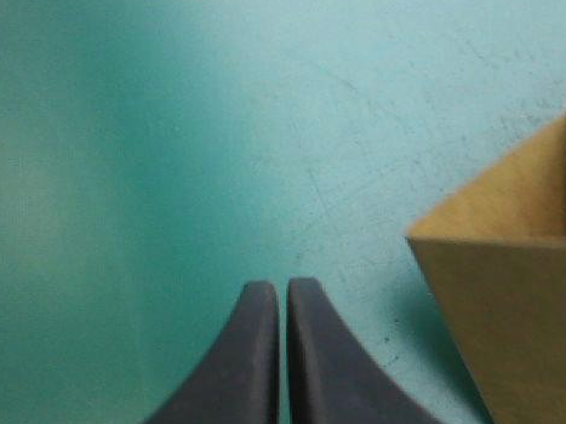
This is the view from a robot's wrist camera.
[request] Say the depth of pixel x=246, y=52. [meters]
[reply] around 0.473 meters
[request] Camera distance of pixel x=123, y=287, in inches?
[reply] around 16.8 inches
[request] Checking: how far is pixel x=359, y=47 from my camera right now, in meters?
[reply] around 0.466 meters
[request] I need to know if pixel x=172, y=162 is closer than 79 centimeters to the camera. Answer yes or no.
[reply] yes
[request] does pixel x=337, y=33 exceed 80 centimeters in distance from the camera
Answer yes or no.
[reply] no
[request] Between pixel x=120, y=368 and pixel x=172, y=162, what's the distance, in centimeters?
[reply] around 14.9 centimeters
